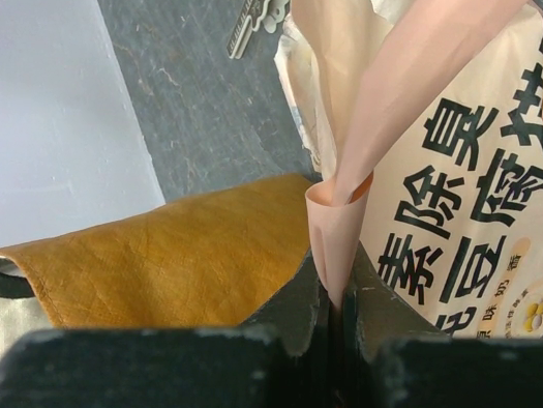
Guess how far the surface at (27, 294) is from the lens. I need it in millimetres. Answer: It's roughly 226 mm from the lens.
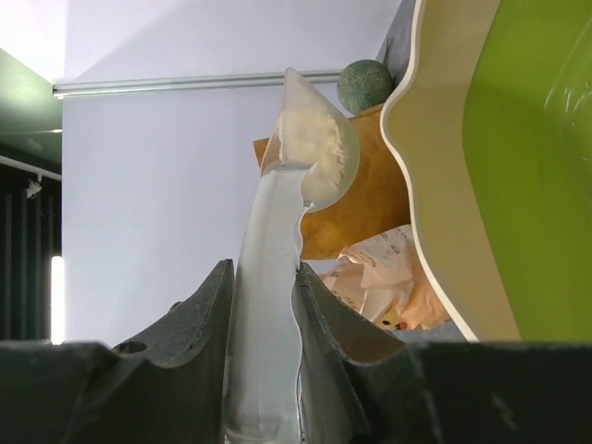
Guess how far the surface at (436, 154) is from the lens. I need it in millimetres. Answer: It's roughly 345 mm from the lens.
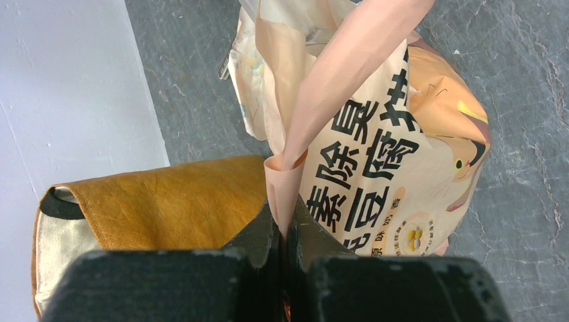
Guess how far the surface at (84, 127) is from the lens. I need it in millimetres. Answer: It's roughly 548 mm from the lens.
